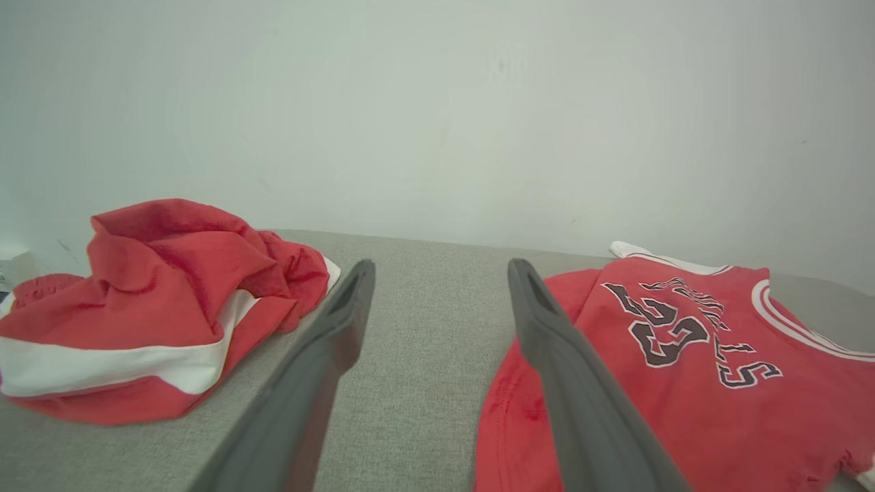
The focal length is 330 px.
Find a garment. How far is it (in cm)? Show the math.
Location: (126, 339)
Edge pixels: (89, 243), (218, 383)
Apparent span = sqrt((218 - 89)^2 + (383 - 243)^2) = 190 px
True span ≈ 11.4 cm
Depth = focal length * true span / apparent span = 330 * 11.4 / 190 = 19.8 cm
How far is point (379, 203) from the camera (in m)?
0.615
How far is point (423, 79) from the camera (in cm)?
52.7
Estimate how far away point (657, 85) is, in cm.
52.6
